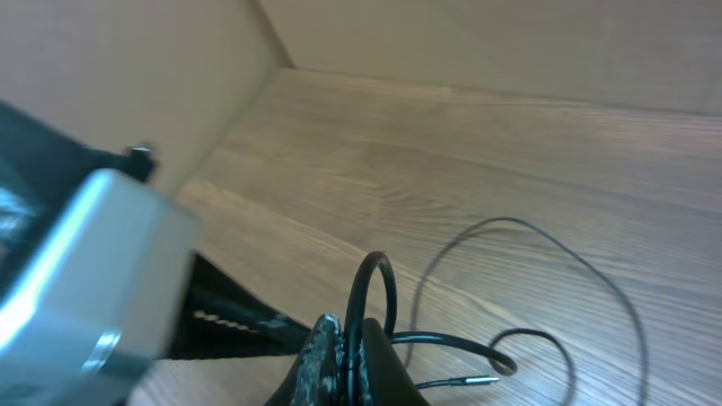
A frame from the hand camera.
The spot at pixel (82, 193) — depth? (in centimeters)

7.4 centimeters.

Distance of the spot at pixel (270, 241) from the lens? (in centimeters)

67.0 centimeters.

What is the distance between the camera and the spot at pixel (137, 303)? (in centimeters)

6.9 centimeters.

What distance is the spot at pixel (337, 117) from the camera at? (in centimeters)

79.2 centimeters.

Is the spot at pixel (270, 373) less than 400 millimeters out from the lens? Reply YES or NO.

NO.

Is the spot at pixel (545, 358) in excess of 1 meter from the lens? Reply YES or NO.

NO.

